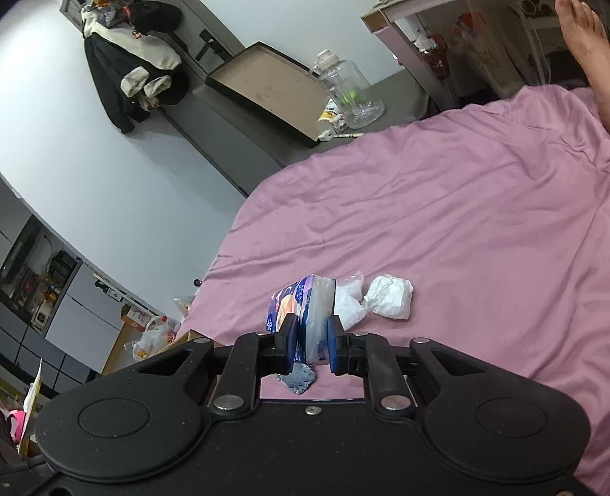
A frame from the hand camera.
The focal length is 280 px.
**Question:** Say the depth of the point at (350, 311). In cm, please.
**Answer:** The depth is 28.6 cm.

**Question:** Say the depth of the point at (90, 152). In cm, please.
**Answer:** The depth is 108.0 cm.

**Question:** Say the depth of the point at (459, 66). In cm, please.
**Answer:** The depth is 64.2 cm.

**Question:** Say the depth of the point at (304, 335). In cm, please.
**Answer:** The depth is 13.1 cm.

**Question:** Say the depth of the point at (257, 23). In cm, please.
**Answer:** The depth is 81.8 cm.

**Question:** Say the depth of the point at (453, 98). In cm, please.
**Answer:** The depth is 67.8 cm.

